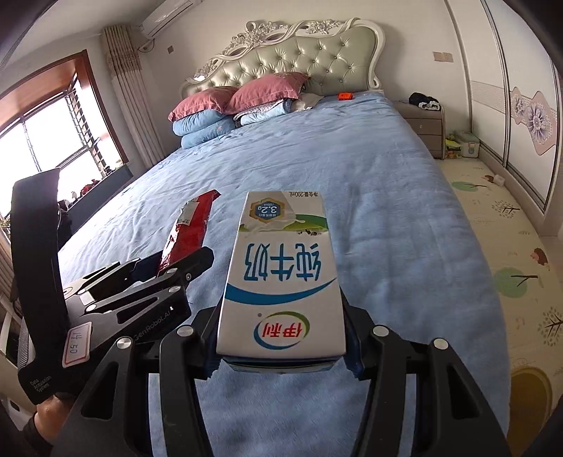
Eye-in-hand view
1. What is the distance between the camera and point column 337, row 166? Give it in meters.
I'd estimate 0.42 meters.
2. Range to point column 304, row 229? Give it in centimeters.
12 centimeters.
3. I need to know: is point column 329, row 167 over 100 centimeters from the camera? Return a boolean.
false
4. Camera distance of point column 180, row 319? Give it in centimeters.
Estimated at 10 centimeters.
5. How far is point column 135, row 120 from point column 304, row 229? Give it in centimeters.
Somewhere around 251 centimeters.
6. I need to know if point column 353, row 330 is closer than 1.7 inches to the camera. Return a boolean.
false
